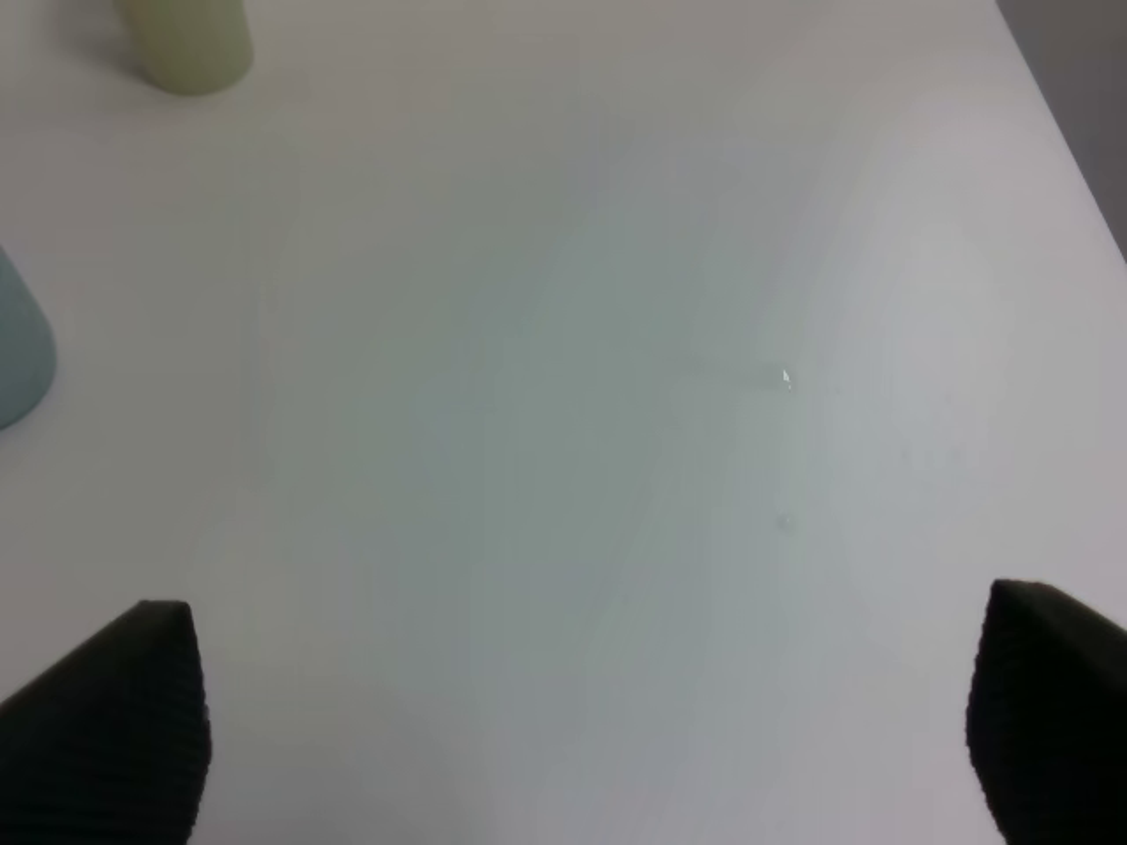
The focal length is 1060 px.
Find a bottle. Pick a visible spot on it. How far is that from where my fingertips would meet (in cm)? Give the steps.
Where the fingertips would meet: at (601, 701), depth ~ 12.0 cm
Bottle: at (194, 43), depth ~ 51.1 cm
Forward = object depth - fingertip depth = 51.1 - 12.0 = 39.1 cm
Right of the fingertips ~ -17.9 cm
Down from the fingertips ~ -21.5 cm
Straight-line distance = sqrt(forward**2 + right**2 + down**2) = sqrt(39.1**2 + (-17.9)**2 + (-21.5)**2) = 48.1 cm
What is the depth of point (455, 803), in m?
0.330
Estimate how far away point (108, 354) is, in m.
0.442
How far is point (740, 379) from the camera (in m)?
0.428
